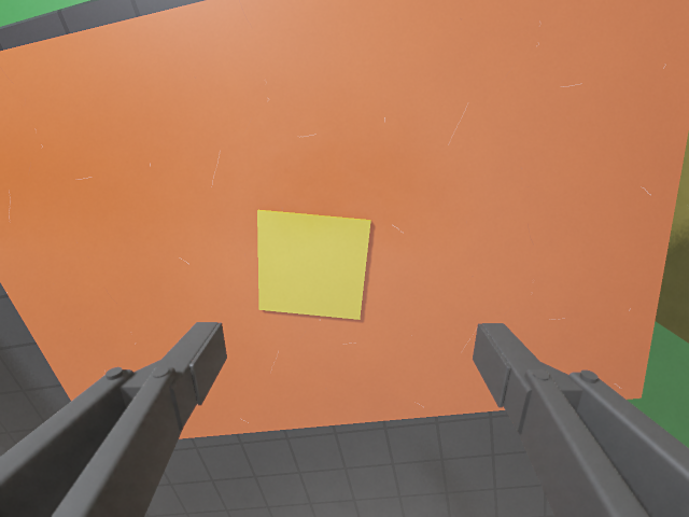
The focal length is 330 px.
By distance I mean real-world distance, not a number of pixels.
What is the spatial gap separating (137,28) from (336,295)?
20.6cm

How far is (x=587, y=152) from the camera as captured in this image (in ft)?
0.67

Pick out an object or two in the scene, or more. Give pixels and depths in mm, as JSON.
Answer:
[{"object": "tile", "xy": [311, 263], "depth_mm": 239}]

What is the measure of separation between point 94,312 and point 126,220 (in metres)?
0.09

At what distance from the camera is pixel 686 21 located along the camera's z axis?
179 millimetres

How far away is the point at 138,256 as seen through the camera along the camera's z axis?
0.25 meters

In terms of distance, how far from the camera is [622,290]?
0.777ft

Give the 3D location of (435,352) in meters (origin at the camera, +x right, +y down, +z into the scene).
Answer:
(0.073, 0.075, 0.265)

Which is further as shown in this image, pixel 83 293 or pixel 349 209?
pixel 83 293

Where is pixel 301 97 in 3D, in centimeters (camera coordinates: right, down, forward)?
(-2.6, -9.8, 20.3)

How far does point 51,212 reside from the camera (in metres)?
0.24

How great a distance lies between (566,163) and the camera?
0.683ft

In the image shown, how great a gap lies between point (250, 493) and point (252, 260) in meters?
0.26

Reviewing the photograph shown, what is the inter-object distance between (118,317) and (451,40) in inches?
12.13

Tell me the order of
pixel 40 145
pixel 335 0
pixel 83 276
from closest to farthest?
pixel 335 0 → pixel 40 145 → pixel 83 276

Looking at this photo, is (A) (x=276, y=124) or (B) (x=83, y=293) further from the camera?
(B) (x=83, y=293)

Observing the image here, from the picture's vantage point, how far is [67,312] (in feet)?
0.89

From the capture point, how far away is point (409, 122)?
0.671 feet
